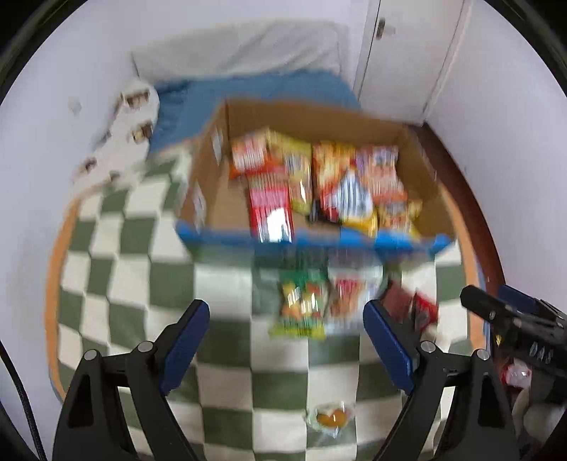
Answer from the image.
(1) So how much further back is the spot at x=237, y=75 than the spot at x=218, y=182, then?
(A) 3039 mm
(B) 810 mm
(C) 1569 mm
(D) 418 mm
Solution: (B)
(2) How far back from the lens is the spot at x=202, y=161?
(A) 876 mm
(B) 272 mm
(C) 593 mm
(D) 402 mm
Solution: (B)
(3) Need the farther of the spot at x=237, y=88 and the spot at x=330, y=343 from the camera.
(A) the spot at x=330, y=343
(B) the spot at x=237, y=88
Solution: (B)
